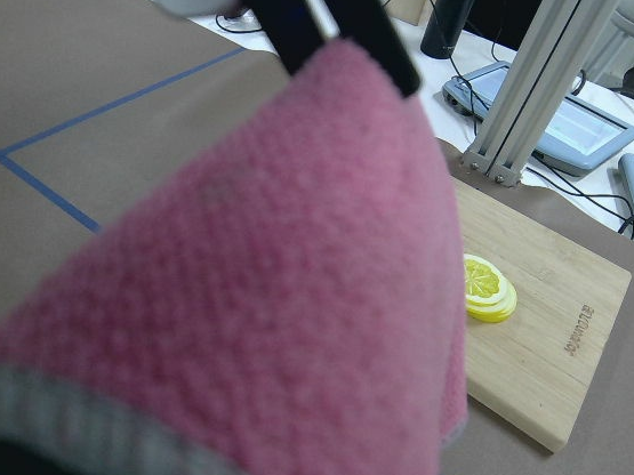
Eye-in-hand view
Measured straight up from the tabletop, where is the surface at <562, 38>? Its height is 175mm.
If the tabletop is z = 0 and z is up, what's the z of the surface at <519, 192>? Its height is 0mm.
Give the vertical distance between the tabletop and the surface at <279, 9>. Its height is 318mm.
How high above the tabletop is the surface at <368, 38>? It's 318mm up.
